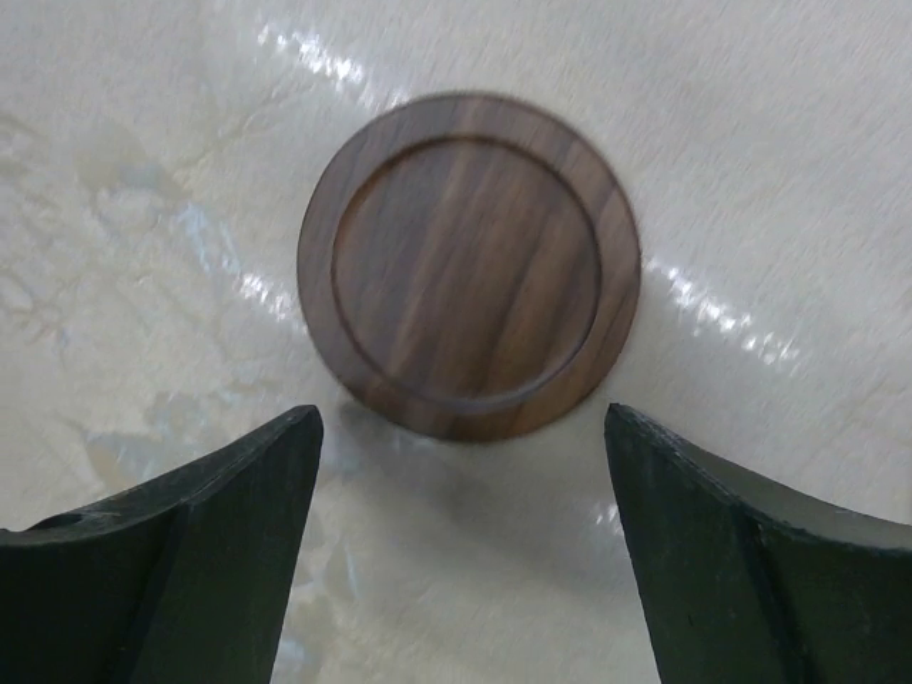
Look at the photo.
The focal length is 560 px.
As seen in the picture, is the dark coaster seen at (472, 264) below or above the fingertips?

In the picture, the dark coaster seen at (472, 264) is above the fingertips.

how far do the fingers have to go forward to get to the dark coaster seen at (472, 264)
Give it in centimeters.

About 3 cm, forward only.

